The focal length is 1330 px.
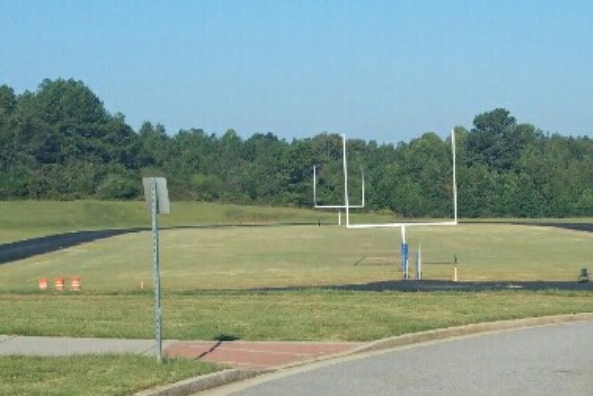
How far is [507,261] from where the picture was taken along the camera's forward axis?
5679 centimetres

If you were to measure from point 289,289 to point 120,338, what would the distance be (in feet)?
58.2

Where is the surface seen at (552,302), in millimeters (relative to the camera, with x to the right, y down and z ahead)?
(6166, 2510, 31751)

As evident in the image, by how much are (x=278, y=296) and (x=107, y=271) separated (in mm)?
20548

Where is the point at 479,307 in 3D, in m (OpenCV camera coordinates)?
(4.03, 2.41, 29.15)

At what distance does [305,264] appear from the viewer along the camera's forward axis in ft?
181

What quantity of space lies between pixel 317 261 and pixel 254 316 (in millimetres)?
32028

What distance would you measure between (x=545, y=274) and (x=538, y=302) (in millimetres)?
16539

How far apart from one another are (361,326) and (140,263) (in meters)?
34.4

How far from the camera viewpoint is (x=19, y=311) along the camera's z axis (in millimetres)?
25738

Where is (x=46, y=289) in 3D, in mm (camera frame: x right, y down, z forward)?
(-7345, 2699, 38832)

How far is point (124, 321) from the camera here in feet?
77.9

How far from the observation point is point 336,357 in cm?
1986

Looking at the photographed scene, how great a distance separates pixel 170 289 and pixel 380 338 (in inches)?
741

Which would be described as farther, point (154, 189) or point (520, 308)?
point (520, 308)

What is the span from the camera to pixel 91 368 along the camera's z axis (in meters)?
16.4

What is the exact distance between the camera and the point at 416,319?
25.4 m

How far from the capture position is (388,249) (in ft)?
227

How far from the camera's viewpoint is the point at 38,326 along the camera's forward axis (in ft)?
72.7
